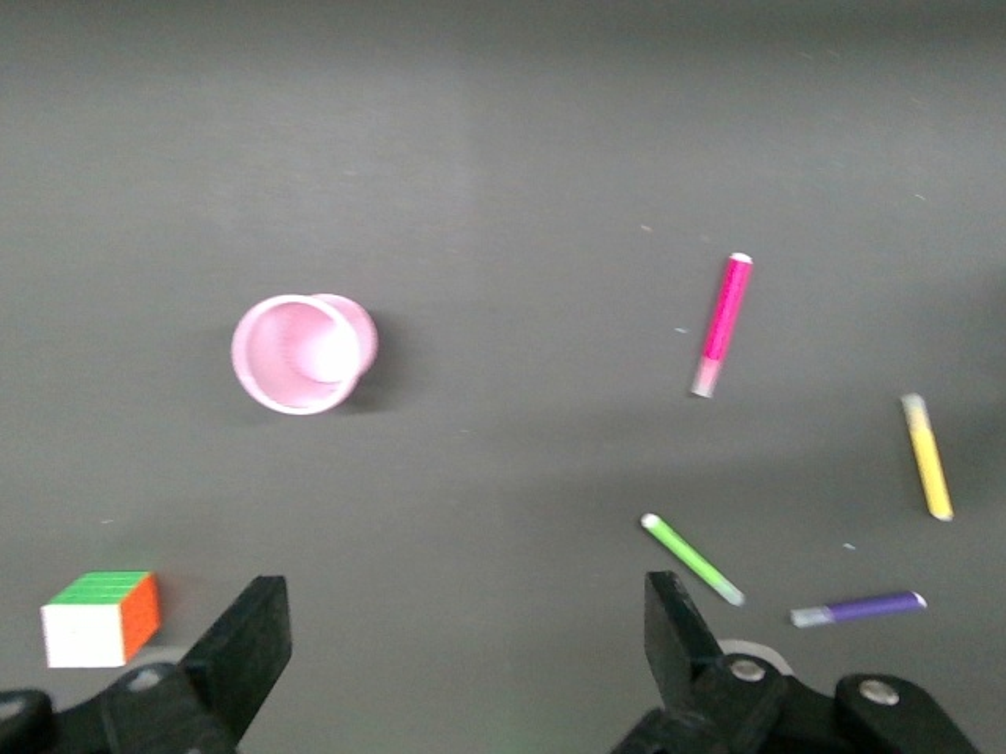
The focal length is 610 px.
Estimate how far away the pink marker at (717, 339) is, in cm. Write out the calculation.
True size ≈ 13.5 cm
Edges: (701, 397), (743, 253)
Size in pixels = √((743 - 701)² + (397 - 253)²) = 150 px
Depth = focal length × true size / size in pixels = 610 × 13.5 / 150 = 54.9 cm
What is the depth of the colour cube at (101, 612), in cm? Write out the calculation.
True size ≈ 8.3 cm
Edges: (101, 572), (101, 666)
Size in pixels = 666 - 572 = 94 px
Depth = focal length × true size / size in pixels = 610 × 8.3 / 94 = 53.9 cm
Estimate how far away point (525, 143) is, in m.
0.52
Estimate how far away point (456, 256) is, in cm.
53.7
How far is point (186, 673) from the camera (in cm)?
11.2
